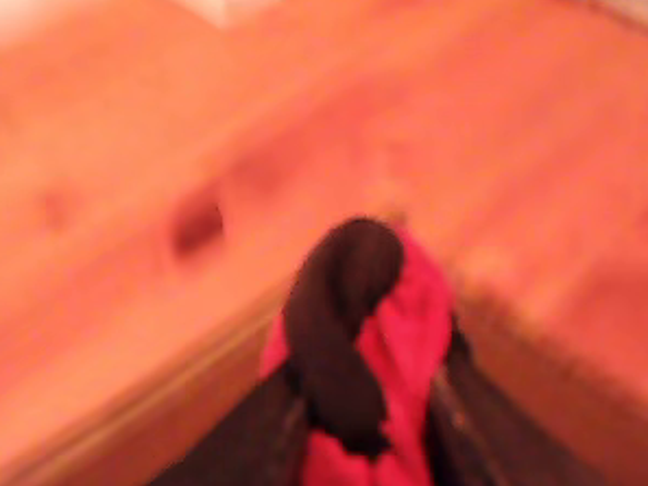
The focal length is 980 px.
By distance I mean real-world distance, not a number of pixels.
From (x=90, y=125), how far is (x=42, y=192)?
57mm

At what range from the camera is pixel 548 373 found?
227 millimetres

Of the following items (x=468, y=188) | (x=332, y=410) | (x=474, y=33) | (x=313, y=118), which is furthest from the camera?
(x=474, y=33)

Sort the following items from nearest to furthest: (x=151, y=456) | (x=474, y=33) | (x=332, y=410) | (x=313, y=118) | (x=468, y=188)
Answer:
(x=332, y=410), (x=151, y=456), (x=468, y=188), (x=313, y=118), (x=474, y=33)

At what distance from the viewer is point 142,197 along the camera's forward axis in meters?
0.509

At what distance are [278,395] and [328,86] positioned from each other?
475mm

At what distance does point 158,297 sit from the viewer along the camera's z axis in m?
0.461

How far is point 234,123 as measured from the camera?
1.802ft

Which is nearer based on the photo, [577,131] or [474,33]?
[577,131]

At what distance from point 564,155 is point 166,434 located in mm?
358

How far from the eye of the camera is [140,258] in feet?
1.569

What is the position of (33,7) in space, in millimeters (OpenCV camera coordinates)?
(-181, -147, 605)

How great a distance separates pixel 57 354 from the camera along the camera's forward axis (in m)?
0.439

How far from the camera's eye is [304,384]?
0.363 ft

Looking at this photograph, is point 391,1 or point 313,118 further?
point 391,1

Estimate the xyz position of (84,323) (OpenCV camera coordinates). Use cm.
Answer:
(-10.8, 3.6, 45.1)

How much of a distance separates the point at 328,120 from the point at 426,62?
0.272 ft

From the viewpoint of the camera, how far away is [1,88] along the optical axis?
1.884 ft

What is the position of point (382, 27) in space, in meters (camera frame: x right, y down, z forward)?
(0.038, -0.138, 0.617)

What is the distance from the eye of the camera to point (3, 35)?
60.0 cm

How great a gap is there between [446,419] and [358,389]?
0.011 m

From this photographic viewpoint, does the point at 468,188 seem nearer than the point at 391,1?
Yes

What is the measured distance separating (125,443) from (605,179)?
14.34 inches
